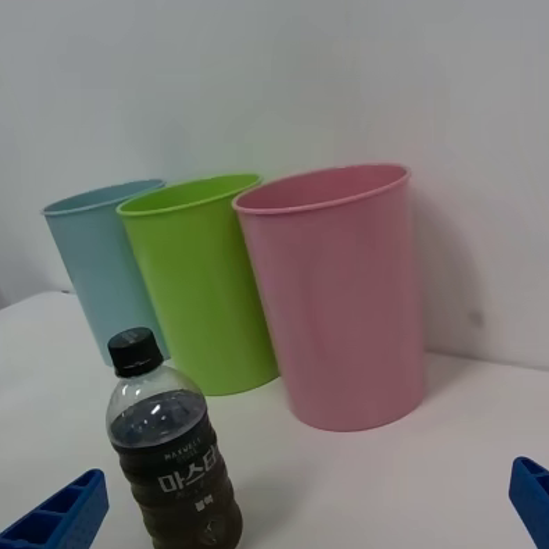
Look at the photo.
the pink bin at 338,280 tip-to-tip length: 10.5 inches
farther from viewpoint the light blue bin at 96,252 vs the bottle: the light blue bin
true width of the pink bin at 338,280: 5.8 inches
